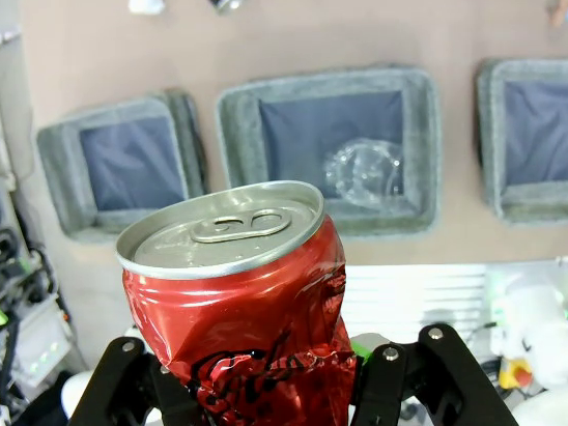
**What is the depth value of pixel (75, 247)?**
73.4 centimetres

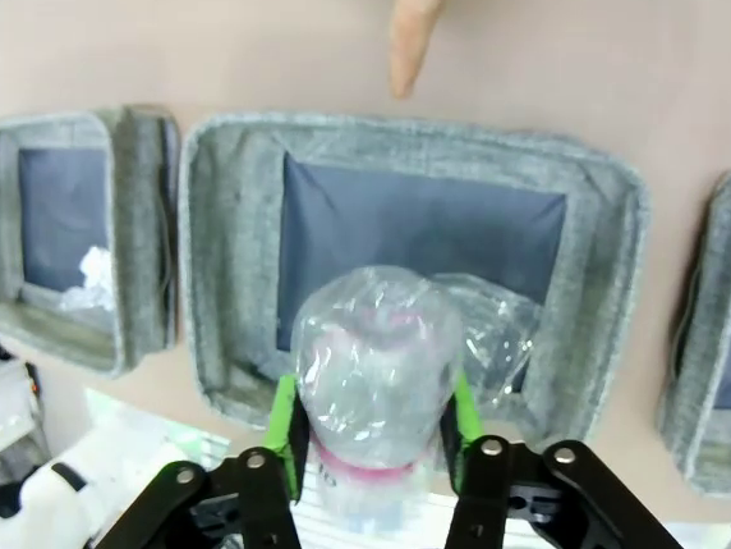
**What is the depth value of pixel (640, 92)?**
27.4 centimetres

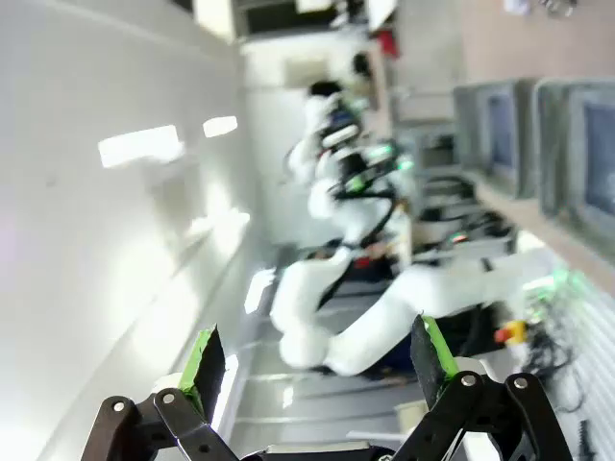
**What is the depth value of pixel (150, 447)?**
9.8 centimetres

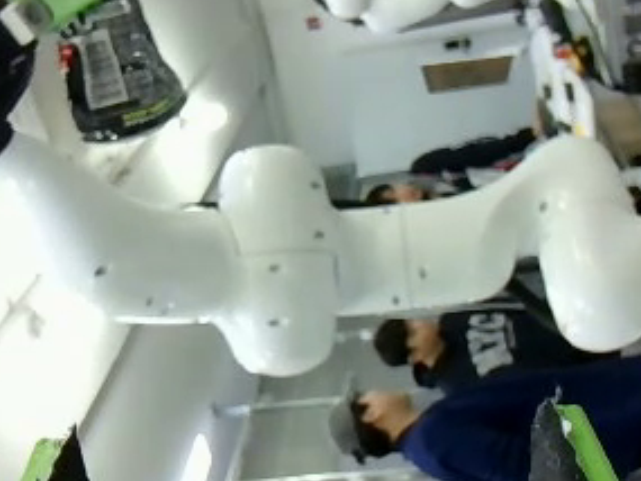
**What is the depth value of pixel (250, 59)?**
569.9 centimetres

